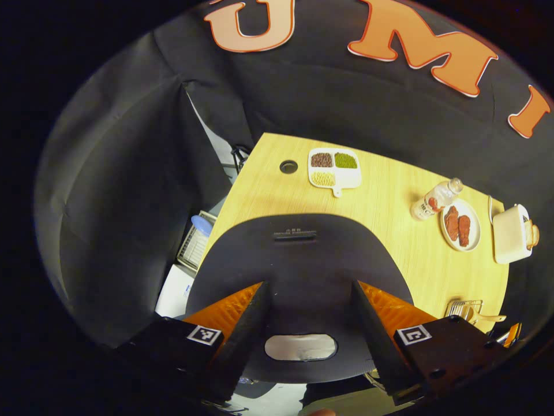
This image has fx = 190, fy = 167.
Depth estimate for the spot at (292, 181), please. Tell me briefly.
Approximately 54.0 centimeters.
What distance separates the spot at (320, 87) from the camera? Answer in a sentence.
The camera is 42.8 centimeters from the spot at (320, 87).
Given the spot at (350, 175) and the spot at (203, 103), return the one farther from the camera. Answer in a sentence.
The more distant is the spot at (203, 103).
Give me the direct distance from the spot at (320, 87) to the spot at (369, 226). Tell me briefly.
Estimated: 48.5 centimeters.
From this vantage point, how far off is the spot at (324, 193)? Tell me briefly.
Roughly 51.0 centimeters from the viewpoint.
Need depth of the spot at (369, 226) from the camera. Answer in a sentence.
I'd estimate 44.9 centimeters.
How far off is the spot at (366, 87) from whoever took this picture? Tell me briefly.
35.1 centimeters from the camera.
